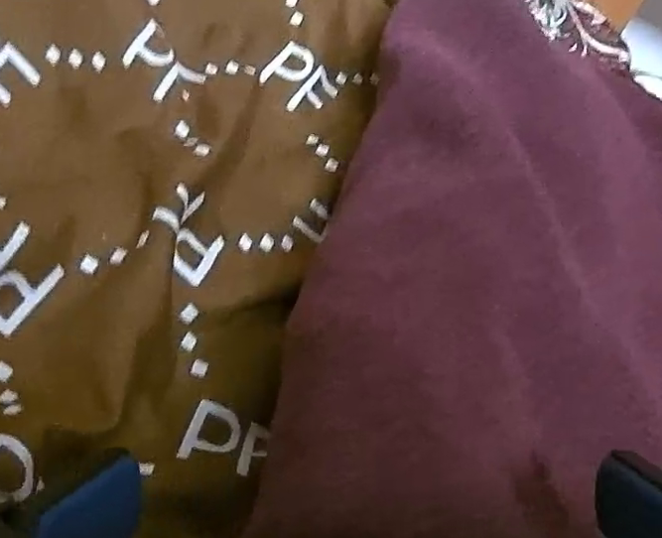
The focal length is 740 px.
which one closer to camera, the point at [203, 450] or the point at [352, 443]?
the point at [352, 443]
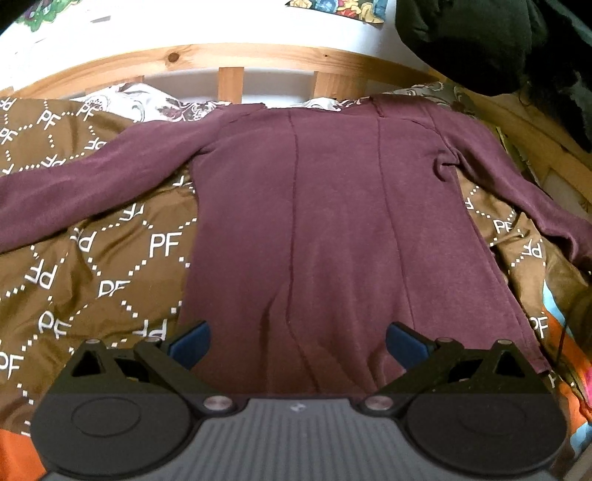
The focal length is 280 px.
which one closer to camera, the point at [236, 140] or the point at [295, 390]?
the point at [295, 390]
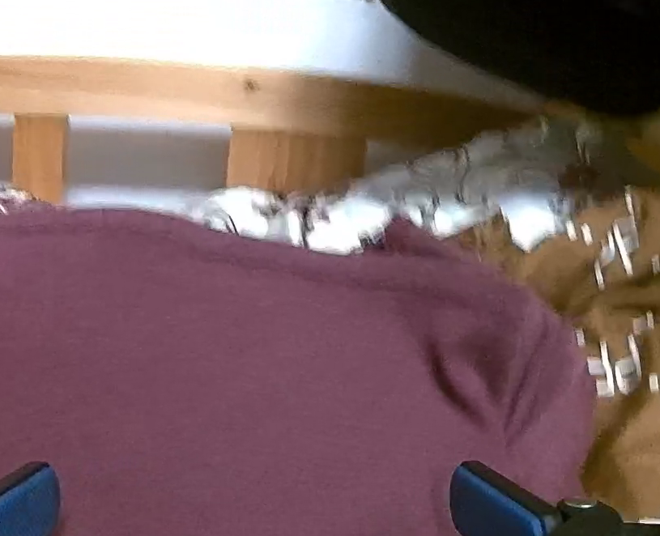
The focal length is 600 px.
which one closer to camera, the point at [610, 180] or the point at [530, 371]?
the point at [530, 371]
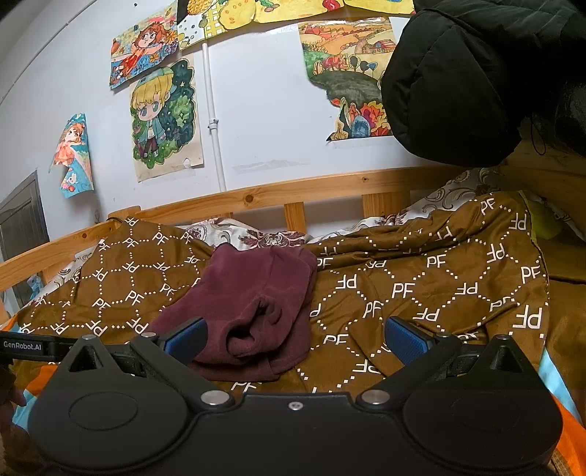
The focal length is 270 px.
which one closer to camera, the point at [324, 357] or the point at [263, 413]?
the point at [263, 413]
